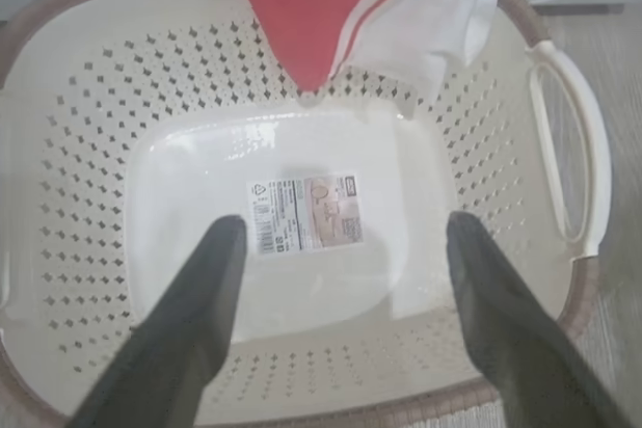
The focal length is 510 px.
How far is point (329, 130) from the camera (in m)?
0.422
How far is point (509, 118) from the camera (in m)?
0.281
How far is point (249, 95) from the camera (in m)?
0.403
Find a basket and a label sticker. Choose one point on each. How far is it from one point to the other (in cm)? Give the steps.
Basket: pixel (379, 164), depth ≈ 42.0 cm
Label sticker: pixel (305, 209), depth ≈ 40.7 cm
Offset across the image ≈ 7.0 cm
Depth offset = 42.0 − 40.7 = 1.3 cm
Straight-line distance = √(offset across the image² + depth offset²) = √(7.0² + 1.3²) = 7.1 cm
